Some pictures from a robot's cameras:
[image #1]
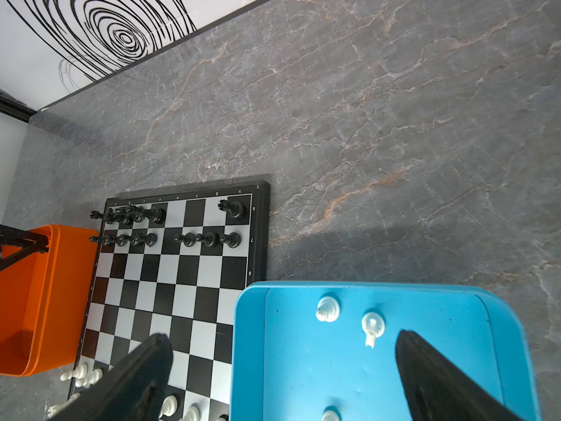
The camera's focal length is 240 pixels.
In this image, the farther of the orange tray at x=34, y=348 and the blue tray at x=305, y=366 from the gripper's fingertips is the orange tray.
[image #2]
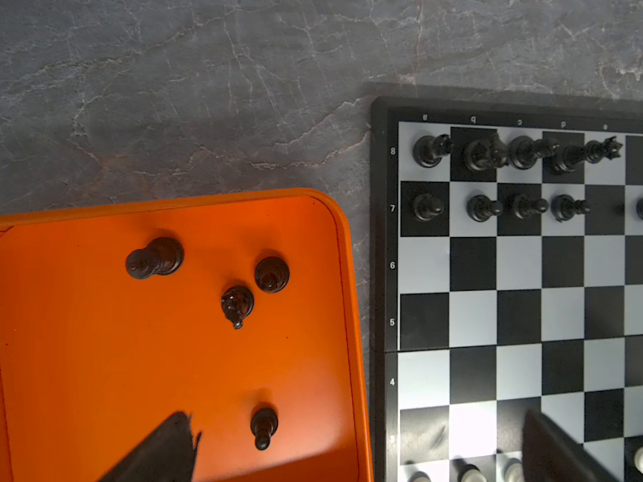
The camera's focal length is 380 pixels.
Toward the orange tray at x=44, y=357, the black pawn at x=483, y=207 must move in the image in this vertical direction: down.
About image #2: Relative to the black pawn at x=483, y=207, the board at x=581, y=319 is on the right in the image.
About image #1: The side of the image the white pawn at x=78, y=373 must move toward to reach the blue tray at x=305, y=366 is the right.
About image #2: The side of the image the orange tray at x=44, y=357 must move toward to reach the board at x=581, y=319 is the right.
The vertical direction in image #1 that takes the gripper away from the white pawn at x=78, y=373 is up.
